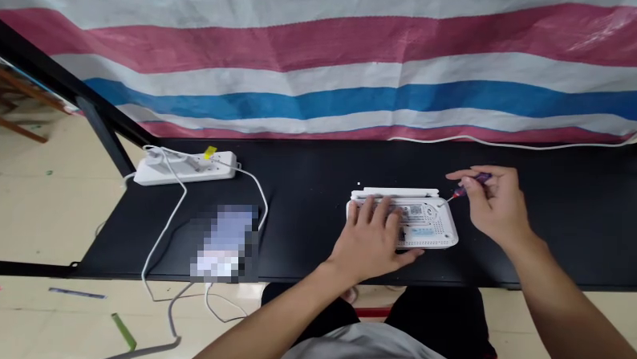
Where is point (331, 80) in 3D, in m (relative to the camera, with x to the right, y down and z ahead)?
(0.024, -0.204, 0.416)

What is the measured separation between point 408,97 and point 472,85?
0.106 m

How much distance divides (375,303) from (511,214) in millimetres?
900

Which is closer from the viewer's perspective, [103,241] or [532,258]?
[532,258]

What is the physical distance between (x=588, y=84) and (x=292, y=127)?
19.68 inches

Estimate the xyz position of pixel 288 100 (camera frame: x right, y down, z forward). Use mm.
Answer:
(-49, -181, 468)

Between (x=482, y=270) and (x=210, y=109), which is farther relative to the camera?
(x=210, y=109)

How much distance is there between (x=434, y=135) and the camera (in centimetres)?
56.2

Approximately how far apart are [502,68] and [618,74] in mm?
152

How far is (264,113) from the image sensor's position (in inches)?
20.53

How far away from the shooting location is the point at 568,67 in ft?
1.089

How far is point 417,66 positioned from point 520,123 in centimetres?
27.8

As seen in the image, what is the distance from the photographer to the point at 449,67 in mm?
381

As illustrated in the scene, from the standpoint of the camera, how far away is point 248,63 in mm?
395

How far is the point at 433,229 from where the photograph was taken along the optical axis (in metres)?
0.401

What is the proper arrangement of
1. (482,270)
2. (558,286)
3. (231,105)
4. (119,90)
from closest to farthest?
(558,286) < (482,270) < (231,105) < (119,90)

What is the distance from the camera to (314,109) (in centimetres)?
49.3

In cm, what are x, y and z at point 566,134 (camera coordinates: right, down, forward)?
(53.0, -12.9, 49.2)

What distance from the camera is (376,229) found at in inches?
14.45

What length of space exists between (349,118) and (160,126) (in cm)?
46.3

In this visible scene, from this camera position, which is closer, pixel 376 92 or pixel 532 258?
pixel 532 258

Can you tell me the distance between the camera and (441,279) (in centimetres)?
40.0

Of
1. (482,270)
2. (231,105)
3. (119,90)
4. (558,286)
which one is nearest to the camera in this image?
(558,286)
